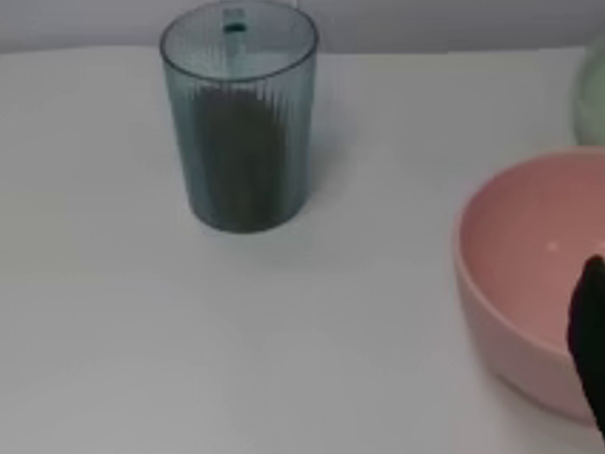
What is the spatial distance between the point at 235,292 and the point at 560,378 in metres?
0.188

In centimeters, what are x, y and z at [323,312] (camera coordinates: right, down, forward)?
(1.1, 4.7, 50.7)

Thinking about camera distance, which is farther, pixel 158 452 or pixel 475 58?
pixel 475 58

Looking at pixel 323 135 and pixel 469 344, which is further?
pixel 323 135

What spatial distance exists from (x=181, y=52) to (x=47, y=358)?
187 mm

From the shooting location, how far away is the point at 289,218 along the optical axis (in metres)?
0.559

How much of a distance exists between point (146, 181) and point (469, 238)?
0.744 feet

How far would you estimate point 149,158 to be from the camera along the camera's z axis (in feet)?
2.017

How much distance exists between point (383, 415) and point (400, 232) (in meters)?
0.135

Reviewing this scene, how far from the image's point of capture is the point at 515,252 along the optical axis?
1.610 ft

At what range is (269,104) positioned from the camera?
494 mm

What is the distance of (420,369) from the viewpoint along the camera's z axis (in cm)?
47.7

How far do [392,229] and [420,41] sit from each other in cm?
23.8

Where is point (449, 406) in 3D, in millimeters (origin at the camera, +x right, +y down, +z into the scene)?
(70, 88, 458)

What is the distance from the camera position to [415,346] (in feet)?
1.601

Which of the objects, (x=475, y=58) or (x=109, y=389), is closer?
(x=109, y=389)

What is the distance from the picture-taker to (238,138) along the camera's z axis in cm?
50.4

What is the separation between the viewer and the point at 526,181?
19.09 inches

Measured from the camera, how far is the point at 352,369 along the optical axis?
0.477 m

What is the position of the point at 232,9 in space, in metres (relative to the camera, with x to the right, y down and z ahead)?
(-0.042, -0.123, 0.545)

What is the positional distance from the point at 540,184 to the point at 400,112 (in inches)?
6.97
